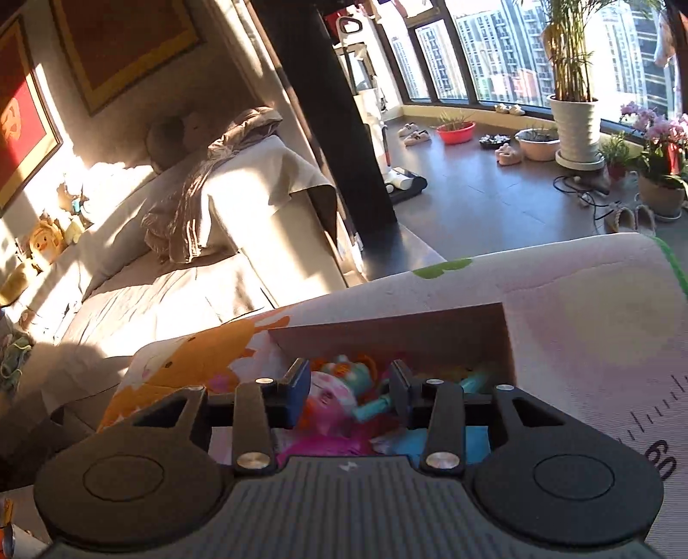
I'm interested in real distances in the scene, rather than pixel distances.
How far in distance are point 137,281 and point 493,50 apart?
9.418 feet

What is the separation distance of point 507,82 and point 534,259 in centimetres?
263.0

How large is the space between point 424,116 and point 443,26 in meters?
1.150

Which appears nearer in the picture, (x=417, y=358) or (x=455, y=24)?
(x=417, y=358)

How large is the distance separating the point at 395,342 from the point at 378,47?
408.9 cm

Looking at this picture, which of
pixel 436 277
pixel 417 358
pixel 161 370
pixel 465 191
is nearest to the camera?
pixel 417 358

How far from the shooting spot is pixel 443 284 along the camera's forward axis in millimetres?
328

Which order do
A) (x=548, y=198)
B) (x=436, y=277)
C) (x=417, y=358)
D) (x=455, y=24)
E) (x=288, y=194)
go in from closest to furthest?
(x=417, y=358) → (x=436, y=277) → (x=288, y=194) → (x=548, y=198) → (x=455, y=24)

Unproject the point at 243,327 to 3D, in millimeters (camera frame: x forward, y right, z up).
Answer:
(409, -138, -48)

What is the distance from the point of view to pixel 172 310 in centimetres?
82.6

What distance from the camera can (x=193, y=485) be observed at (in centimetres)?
4.6

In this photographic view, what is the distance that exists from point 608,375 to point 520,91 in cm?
268.6

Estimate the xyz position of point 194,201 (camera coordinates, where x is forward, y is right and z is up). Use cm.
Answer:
(75.4, -40.3, 23.8)

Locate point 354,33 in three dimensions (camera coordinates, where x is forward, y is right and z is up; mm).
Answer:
(1288, 31, 1356)

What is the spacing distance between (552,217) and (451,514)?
1.514 m

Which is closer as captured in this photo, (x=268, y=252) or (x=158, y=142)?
(x=268, y=252)

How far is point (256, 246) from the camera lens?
824 mm

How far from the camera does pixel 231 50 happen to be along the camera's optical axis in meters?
0.862

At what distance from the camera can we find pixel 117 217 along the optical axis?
1.174m

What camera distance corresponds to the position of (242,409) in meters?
0.077

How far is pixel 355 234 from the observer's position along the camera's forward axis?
4.588 feet

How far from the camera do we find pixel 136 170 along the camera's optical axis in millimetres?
1141

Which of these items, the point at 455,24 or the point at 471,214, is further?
the point at 455,24
